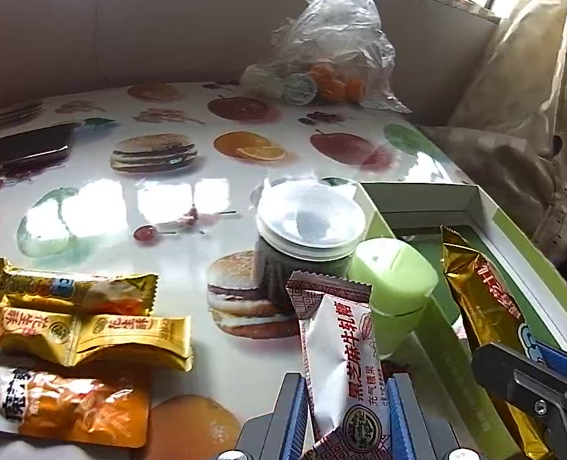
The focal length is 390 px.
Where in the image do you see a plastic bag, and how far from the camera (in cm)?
(333, 52), 49.7 cm

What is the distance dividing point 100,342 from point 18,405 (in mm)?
66

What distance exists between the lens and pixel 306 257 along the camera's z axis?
22.9 cm

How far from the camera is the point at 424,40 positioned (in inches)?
26.39

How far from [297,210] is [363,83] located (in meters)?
0.35

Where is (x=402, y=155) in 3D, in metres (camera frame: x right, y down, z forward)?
(0.147, -0.097, 0.471)

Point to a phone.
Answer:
(8,157)

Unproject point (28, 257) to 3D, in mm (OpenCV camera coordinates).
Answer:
(-205, 13, 263)

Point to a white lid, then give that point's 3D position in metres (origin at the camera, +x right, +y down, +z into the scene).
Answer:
(312, 230), at (0.017, 0.000, 0.236)

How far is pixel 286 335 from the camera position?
0.24 meters

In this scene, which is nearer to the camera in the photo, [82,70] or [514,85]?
[82,70]

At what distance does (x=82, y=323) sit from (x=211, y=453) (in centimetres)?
11.4

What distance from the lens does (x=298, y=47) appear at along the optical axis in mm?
498

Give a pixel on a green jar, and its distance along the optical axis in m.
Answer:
[396,283], 0.204 m

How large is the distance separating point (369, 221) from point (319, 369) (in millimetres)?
215

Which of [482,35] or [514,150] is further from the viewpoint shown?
[482,35]

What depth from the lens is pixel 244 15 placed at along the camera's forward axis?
559 millimetres

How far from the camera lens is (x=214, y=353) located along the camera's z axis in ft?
0.75

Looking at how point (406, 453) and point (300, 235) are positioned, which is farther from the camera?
point (300, 235)

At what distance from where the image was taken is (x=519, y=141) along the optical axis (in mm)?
643

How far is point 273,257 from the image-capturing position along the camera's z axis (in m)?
0.25
